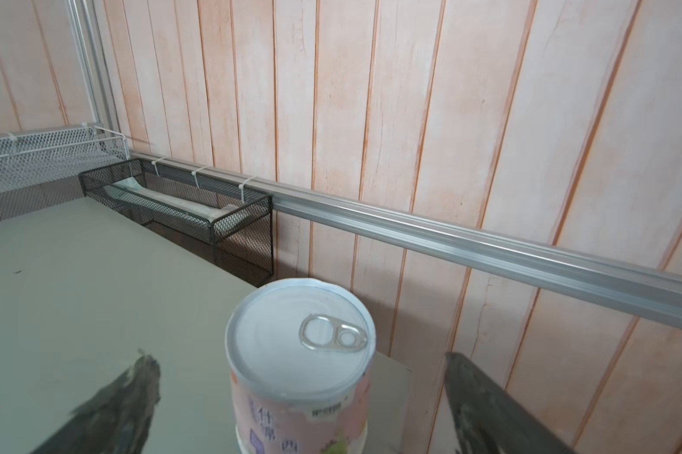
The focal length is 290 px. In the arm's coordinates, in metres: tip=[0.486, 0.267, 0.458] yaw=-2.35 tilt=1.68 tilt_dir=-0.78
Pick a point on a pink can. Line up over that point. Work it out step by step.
Pink can: pixel (300, 329)
Going straight down, the gripper lands: below the image
Offset right in the image: about 0.002 m
Offset up in the image: about 0.049 m
Image right, in the arm's axes = (cos(yaw), sin(yaw)) = (cos(-2.35), sin(-2.35)) = (-0.703, -0.711)
Image up, in the arm's axes = (-sin(yaw), cos(yaw)) = (0.711, -0.703)
Move = offset right * image right + offset up * image up = 0.002 * (-0.703, -0.711) + 0.049 * (0.711, -0.703) = (0.033, -0.036) m
New position = tip + move = (0.486, 0.267) + (0.033, -0.036) = (0.519, 0.231) m
Length of the move = sqrt(0.033^2 + (-0.036)^2) = 0.049 m
Lined up before the move (within 0.02 m)? 0.049 >= 0.02, so no
